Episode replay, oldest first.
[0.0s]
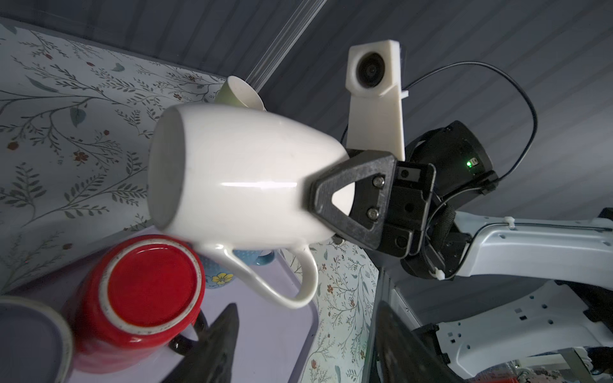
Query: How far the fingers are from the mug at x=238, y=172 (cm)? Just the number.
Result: 6.4
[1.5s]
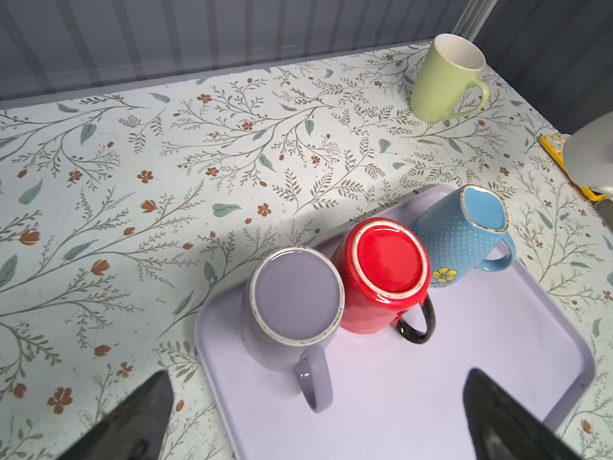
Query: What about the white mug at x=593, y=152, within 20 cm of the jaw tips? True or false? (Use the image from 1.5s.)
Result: False.
